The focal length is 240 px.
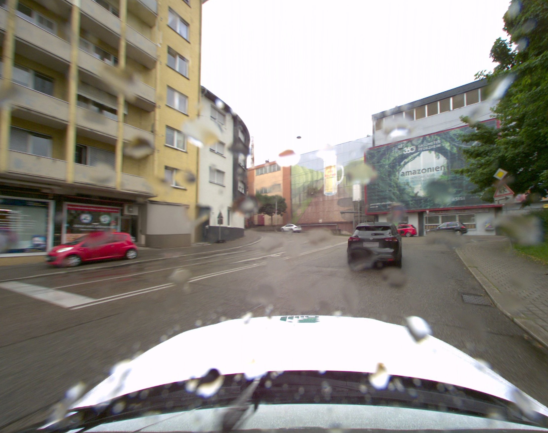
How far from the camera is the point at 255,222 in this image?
64.8m

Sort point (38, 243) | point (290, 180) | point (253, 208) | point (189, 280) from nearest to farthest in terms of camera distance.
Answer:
point (189, 280), point (38, 243), point (290, 180), point (253, 208)

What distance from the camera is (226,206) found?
23.8m

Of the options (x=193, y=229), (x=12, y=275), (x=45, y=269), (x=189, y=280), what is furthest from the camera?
(x=193, y=229)

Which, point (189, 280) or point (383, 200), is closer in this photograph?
point (189, 280)

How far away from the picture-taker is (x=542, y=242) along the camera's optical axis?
8.86 m

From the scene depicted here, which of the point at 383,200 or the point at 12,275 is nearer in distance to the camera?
the point at 12,275

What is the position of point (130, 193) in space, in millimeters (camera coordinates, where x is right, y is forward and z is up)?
(-8440, 15181, 1311)

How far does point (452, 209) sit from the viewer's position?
92.4 ft

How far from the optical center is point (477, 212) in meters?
26.5

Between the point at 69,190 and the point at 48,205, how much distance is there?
3.69 ft

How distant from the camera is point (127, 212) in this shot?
15.9m

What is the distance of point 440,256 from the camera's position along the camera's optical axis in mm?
9707

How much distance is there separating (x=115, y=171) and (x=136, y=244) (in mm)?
4374

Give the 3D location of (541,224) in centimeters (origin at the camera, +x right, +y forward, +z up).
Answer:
(1257, 1006, -38)

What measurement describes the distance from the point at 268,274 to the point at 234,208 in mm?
18593

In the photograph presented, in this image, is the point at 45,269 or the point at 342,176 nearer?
the point at 45,269

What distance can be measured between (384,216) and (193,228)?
26912 millimetres

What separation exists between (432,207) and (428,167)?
5227 millimetres

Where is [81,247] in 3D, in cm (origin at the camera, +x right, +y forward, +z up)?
(-874, 1181, -144)

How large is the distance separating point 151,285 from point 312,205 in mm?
47263

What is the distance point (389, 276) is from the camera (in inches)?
268

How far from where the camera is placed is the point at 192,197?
19890 mm
